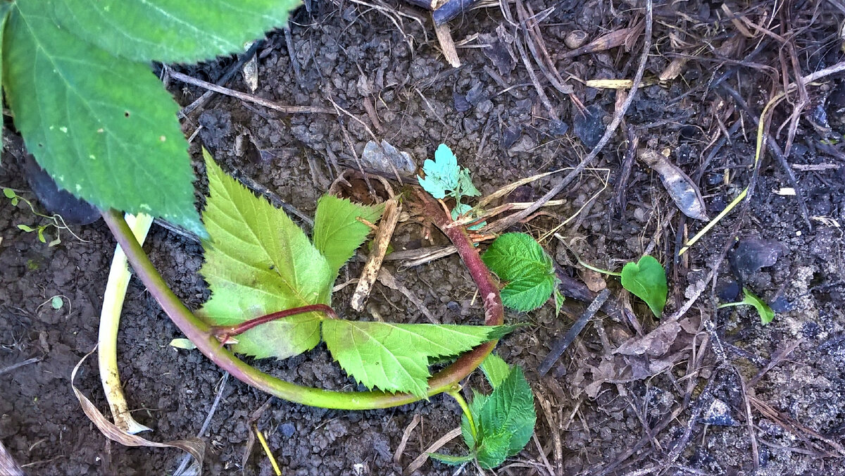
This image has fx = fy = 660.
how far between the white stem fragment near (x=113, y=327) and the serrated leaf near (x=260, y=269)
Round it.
2 in or so.
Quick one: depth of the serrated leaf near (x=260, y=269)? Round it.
8 in or so.
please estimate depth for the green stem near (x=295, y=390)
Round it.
Depth: 8 in.
